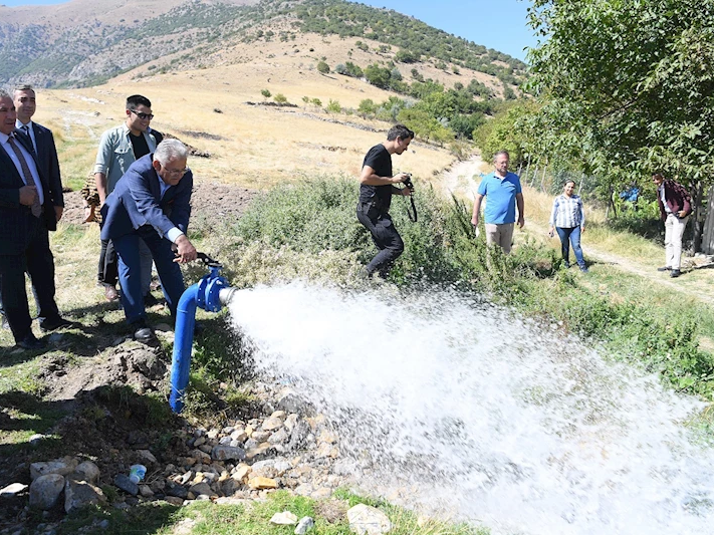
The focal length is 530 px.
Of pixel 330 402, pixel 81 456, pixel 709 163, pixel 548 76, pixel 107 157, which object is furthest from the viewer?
pixel 548 76

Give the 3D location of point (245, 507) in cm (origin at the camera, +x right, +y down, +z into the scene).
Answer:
(-55, 119, 262)

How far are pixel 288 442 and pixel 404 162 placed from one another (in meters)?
27.3

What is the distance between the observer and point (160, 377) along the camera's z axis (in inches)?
154

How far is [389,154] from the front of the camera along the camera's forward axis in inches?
208

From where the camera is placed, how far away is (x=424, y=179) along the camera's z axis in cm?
2275

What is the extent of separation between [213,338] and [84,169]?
12.1 metres

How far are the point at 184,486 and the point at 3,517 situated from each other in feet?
3.08

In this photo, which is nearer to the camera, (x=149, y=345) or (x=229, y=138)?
(x=149, y=345)

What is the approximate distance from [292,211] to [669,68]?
6587 mm

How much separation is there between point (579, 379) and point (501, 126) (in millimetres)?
28127

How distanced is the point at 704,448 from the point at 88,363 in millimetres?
4414

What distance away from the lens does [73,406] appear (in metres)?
3.31

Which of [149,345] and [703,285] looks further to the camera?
[703,285]

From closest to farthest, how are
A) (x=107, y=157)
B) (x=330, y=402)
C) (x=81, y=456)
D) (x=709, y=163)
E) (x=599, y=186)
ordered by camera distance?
1. (x=81, y=456)
2. (x=330, y=402)
3. (x=107, y=157)
4. (x=709, y=163)
5. (x=599, y=186)

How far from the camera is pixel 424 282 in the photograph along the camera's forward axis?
591 cm

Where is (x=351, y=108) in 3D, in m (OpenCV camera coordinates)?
(-0.61, -18.56, 62.26)

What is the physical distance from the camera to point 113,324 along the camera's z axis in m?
4.64

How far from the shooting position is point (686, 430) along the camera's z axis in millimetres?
3941

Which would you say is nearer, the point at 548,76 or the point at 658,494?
the point at 658,494

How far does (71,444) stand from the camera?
2.98 m

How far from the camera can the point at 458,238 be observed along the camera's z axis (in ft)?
23.2

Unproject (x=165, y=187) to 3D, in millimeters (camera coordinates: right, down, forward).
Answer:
(-1467, -615, 4023)
